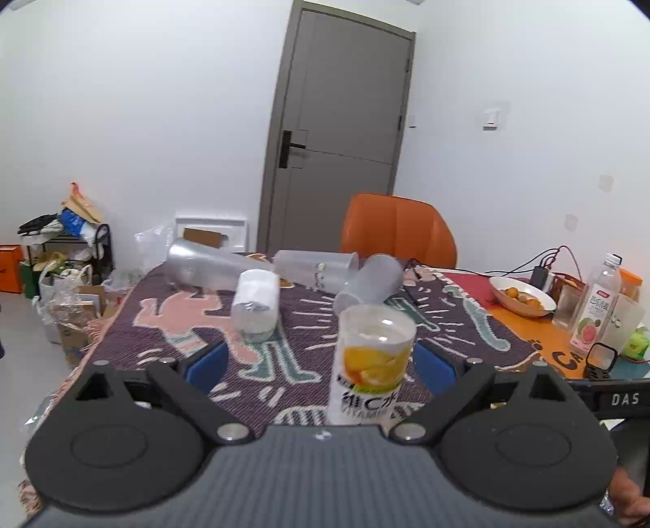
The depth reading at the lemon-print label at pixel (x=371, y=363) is eight inches.
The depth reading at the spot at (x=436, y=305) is twenty-two inches.
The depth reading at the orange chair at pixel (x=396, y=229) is forty-two inches.
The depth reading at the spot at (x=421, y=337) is eighteen inches.
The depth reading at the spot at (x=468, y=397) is three inches.
